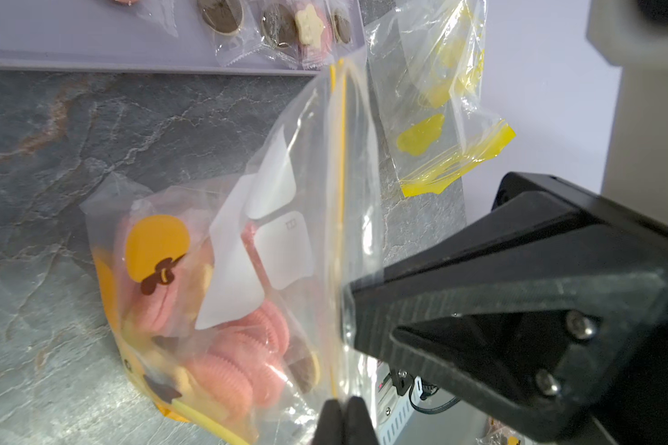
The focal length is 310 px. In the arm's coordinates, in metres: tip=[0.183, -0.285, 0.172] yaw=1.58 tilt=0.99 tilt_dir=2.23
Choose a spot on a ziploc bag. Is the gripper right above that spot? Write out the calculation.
Ziploc bag: pixel (425, 40)
Where the gripper would land: (149, 339)
Error right in the picture ≈ 0.238 m
Error up in the picture ≈ 0.277 m
Picture right, in the arm's axes = (cos(yaw), sin(yaw)) = (cos(1.58), sin(1.58)) = (-0.009, 1.000)
Picture up, in the arm's axes = (-sin(yaw), cos(yaw)) = (-1.000, -0.009)
Move = error right · picture right + error up · picture up = 0.238 · (-0.009, 1.000) + 0.277 · (-1.000, -0.009) = (-0.279, 0.236) m
Goal = tip + move = (0.183, -0.285) + (-0.279, 0.236) = (-0.096, -0.049) m
Length of the move = √((-0.279)² + 0.236²) = 0.365 m
Lined up (within 0.02 m)? 0.365 ≥ 0.02, so no
